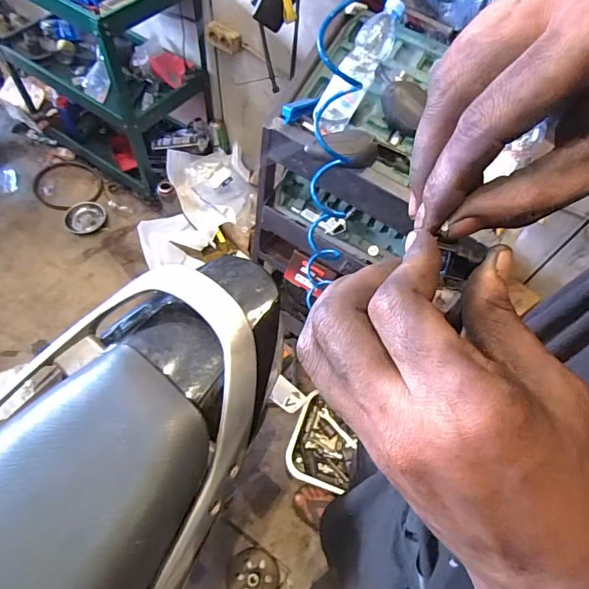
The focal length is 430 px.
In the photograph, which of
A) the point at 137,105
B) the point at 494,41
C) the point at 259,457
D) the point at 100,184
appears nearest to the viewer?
the point at 494,41

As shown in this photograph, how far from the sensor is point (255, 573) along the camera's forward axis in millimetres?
1038

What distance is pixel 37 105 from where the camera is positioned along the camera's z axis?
191.9cm

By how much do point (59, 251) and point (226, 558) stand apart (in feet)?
4.011

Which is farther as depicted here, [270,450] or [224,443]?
[270,450]

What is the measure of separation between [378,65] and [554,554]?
2.722 ft

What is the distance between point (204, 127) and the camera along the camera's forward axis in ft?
5.687

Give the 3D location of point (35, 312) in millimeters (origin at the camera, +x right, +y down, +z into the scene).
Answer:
(-891, 63, 1464)

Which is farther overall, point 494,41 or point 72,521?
point 72,521

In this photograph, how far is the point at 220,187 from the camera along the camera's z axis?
5.003 ft

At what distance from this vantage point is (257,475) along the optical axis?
47.35 inches

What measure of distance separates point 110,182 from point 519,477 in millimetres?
1946

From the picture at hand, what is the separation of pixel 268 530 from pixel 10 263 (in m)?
1.313

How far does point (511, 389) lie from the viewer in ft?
0.387

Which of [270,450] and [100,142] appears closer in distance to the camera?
[270,450]

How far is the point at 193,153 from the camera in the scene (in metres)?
1.699

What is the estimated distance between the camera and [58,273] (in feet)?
5.142

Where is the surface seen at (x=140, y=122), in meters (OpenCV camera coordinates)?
(-0.506, -0.566, 1.403)

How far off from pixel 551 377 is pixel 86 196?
1912mm

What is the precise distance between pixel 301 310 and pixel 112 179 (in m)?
1.067

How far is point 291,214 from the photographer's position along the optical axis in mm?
987

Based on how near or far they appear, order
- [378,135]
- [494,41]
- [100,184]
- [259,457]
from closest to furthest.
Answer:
[494,41], [378,135], [259,457], [100,184]

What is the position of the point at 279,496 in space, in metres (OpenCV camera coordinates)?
(-0.041, 0.563, 1.191)
